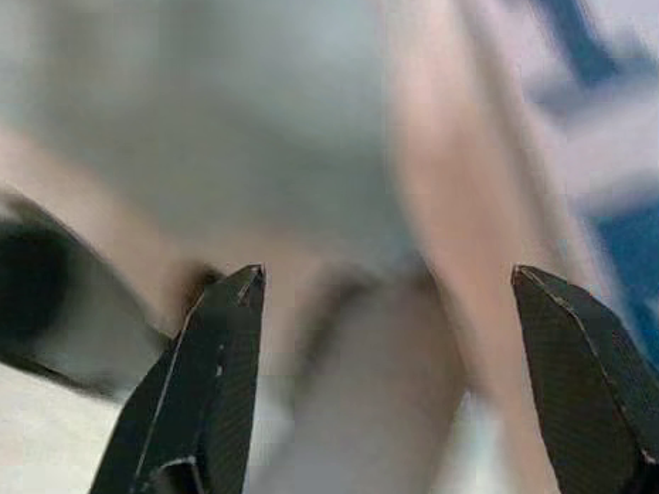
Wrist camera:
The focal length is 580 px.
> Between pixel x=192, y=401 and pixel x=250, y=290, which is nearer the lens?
pixel x=192, y=401
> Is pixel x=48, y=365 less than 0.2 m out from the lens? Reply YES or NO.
NO
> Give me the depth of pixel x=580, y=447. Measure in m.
0.082 m
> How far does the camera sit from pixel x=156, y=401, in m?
0.075 m
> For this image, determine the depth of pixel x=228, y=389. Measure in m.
0.080 m
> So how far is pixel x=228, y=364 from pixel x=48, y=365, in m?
0.276 m
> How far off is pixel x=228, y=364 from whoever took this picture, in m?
0.081 m
